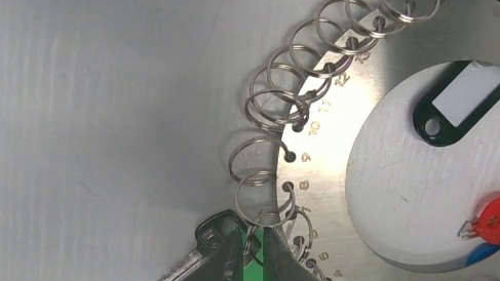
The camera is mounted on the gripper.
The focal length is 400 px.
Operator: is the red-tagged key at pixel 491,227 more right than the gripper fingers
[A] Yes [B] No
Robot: [A]
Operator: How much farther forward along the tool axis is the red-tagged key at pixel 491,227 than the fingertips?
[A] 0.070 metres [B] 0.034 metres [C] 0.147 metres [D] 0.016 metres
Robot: [D]
